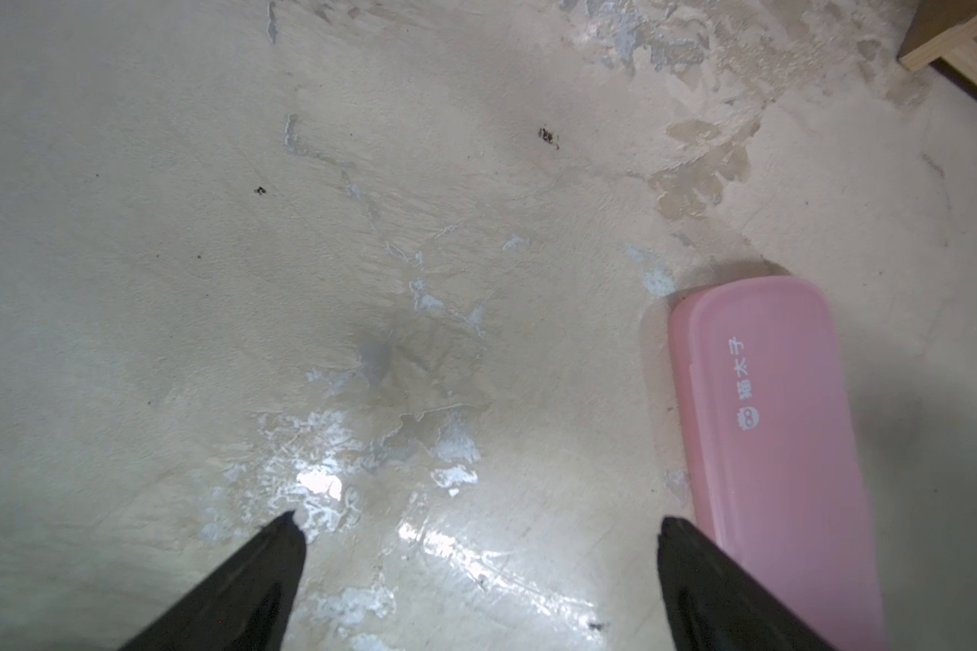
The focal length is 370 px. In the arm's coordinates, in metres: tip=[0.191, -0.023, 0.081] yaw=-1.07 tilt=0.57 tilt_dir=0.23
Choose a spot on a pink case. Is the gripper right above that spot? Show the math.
Pink case: pixel (781, 508)
Where the gripper would land: (461, 459)
Offset right in the image ≈ 0.143 m
Offset up in the image ≈ -0.022 m
Image right, in the arm's axes = (cos(yaw), sin(yaw)) = (cos(-1.07), sin(-1.07)) = (0.480, -0.877)
Image up, in the arm's axes = (-sin(yaw), cos(yaw)) = (0.877, 0.480)
Move = offset right × image right + offset up × image up = 0.143 × (0.480, -0.877) + (-0.022) × (0.877, 0.480) = (0.049, -0.136) m
Goal = tip + move = (0.191, -0.023) + (0.049, -0.136) = (0.240, -0.159) m
Length of the move = √(0.049² + (-0.136)²) = 0.145 m
Lined up (within 0.02 m)? 0.145 ≥ 0.02, so no
